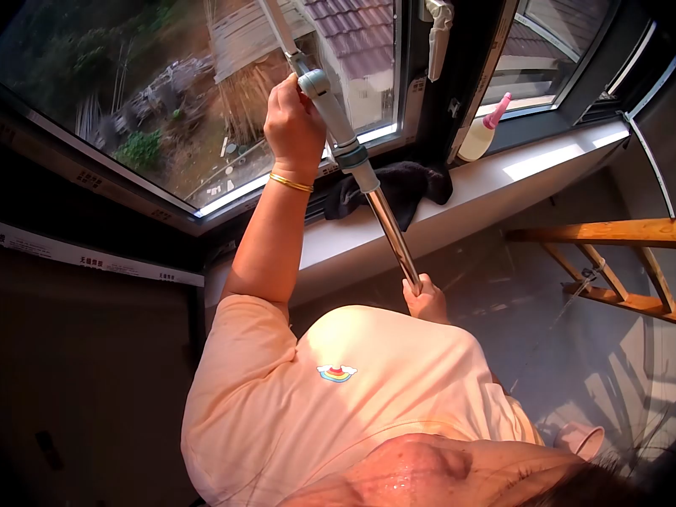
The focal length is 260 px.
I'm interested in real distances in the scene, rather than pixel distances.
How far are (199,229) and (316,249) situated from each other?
27.7cm

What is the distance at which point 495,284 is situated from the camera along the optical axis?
5.703ft

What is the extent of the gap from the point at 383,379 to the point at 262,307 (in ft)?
0.58

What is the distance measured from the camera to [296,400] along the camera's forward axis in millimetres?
197

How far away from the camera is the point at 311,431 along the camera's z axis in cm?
17.0

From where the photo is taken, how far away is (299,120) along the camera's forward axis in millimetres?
269

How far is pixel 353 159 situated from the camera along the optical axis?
1.021 feet

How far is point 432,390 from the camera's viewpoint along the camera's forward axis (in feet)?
0.71

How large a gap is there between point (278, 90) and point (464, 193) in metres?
0.49

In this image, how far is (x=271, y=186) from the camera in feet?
1.07

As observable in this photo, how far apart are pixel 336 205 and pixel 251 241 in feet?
0.85

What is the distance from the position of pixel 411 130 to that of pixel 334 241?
300 millimetres

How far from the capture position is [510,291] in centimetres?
166.6

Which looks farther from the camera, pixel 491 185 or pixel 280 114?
pixel 491 185

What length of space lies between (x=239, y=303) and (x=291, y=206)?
144 millimetres

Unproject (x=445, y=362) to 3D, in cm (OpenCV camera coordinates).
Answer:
(12.2, 12.3, 25.7)

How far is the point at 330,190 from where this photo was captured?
54.9 centimetres

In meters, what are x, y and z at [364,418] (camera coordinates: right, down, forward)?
(0.023, 0.136, 0.181)

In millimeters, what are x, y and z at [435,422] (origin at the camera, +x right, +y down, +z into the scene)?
(83, 143, 176)
